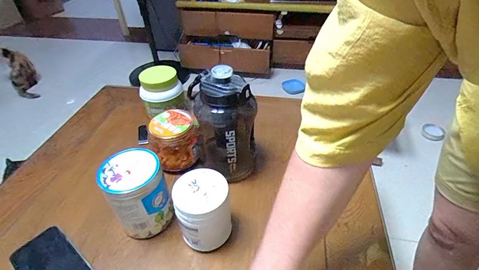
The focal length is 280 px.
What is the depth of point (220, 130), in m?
0.504
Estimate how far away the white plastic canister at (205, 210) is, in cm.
47.3
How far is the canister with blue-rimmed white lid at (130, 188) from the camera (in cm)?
49.2
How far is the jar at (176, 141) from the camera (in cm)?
61.8
